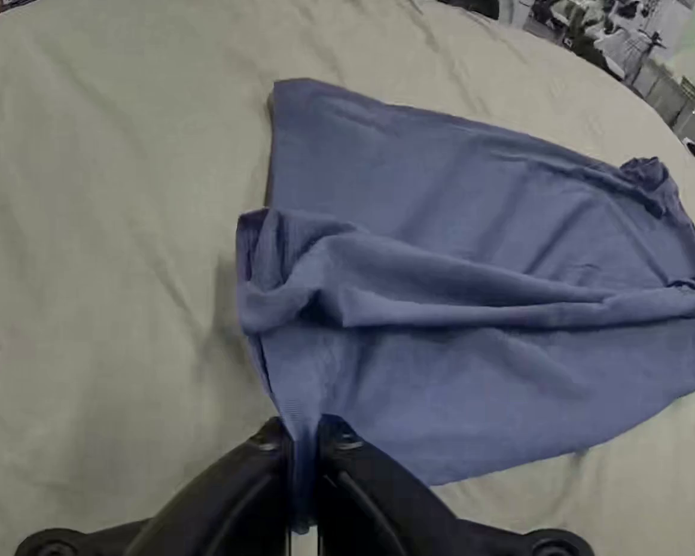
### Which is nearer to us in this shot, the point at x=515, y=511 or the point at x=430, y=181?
the point at x=515, y=511

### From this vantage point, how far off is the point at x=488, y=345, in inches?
7.3 inches

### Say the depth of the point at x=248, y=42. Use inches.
11.8 inches

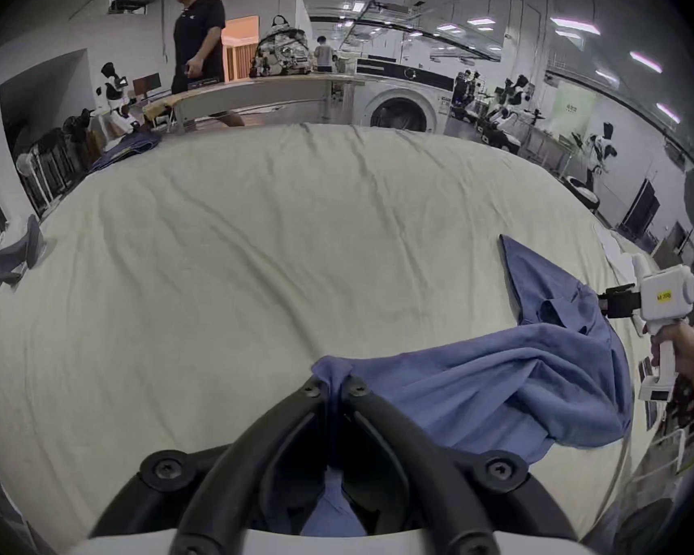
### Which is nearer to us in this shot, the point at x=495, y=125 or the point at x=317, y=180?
the point at x=317, y=180

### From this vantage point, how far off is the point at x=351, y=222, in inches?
12.1 inches

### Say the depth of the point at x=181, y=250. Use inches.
9.4 inches

